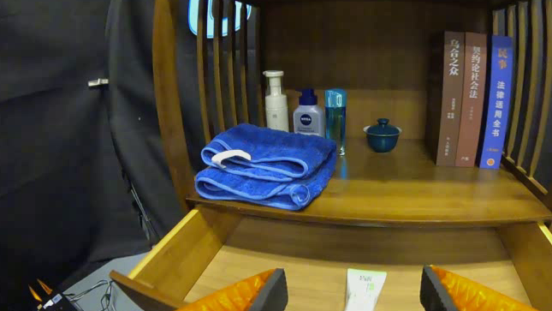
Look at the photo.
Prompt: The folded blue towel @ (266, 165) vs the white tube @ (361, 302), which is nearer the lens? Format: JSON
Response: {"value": "white tube"}

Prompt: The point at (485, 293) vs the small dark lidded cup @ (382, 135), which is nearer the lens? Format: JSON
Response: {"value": "point at (485, 293)"}

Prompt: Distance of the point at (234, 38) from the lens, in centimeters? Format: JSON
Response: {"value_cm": 50.3}

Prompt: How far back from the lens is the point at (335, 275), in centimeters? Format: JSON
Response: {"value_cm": 36.2}

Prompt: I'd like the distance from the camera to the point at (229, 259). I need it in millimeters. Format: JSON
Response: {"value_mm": 429}

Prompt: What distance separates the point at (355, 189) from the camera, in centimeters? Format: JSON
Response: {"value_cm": 39.4}

